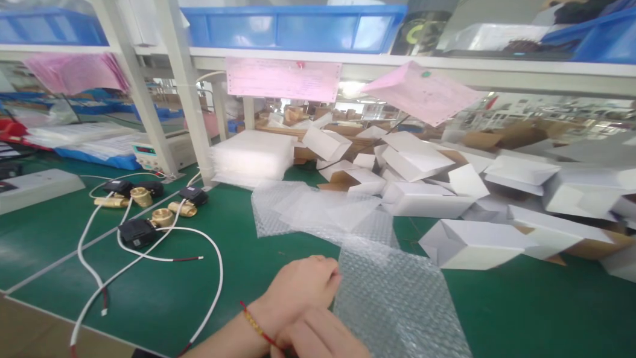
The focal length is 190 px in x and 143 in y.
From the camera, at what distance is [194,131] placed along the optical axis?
1.504ft

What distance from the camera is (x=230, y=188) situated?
58.6 centimetres

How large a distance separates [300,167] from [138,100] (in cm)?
59.3

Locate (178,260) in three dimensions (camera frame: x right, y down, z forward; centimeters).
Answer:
(-26.7, 20.7, 34.0)

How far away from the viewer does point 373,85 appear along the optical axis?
0.359 metres

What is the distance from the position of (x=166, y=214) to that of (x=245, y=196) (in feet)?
0.695

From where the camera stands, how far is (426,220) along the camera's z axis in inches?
23.82

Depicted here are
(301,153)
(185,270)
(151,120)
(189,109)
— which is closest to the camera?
(185,270)

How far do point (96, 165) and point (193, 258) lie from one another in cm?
72.3

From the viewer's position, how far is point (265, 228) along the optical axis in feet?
1.475

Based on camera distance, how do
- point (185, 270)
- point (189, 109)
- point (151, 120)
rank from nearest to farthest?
point (185, 270) < point (189, 109) < point (151, 120)

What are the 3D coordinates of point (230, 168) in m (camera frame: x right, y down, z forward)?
(-0.264, -0.041, 0.548)

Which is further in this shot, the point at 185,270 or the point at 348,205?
the point at 348,205

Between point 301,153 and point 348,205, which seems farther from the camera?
point 301,153

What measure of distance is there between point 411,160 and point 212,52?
1.915 ft

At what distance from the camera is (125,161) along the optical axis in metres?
0.588

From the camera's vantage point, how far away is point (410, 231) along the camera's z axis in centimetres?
54.0

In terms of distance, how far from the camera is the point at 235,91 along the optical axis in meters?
0.388

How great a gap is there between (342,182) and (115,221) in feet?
2.197

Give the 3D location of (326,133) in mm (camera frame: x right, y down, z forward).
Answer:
(31, -227, 724)

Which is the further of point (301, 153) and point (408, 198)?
point (301, 153)

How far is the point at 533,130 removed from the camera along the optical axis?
85.2cm

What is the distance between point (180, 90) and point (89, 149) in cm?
52.9
